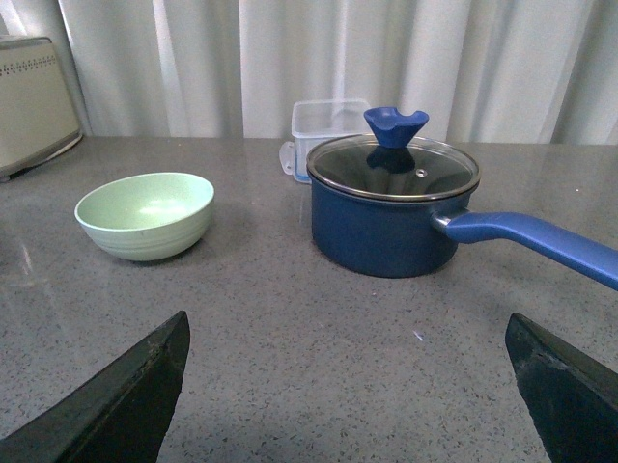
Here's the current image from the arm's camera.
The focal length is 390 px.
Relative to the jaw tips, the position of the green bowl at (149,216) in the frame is higher.
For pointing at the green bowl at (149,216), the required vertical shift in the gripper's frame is down.
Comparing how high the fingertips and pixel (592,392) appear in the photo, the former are higher.
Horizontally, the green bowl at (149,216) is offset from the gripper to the left.
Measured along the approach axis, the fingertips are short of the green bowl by 30.9 centimeters.
